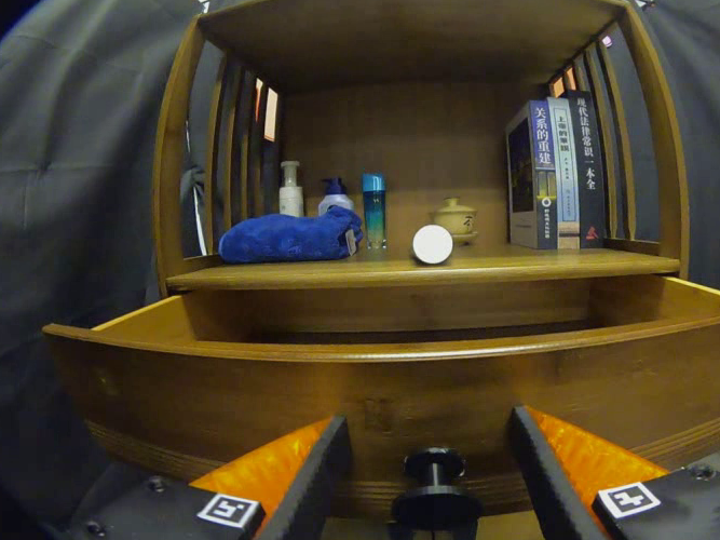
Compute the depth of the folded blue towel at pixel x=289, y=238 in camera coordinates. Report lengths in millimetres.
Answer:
455mm.
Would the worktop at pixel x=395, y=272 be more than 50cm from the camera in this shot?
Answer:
No.
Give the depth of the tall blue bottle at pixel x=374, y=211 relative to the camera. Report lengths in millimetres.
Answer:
633mm.
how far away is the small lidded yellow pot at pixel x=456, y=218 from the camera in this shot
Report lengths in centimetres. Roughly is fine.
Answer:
57cm.
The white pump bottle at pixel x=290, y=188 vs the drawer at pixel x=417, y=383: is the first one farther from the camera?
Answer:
Yes.
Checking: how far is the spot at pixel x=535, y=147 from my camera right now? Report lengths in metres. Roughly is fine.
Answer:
0.44m.
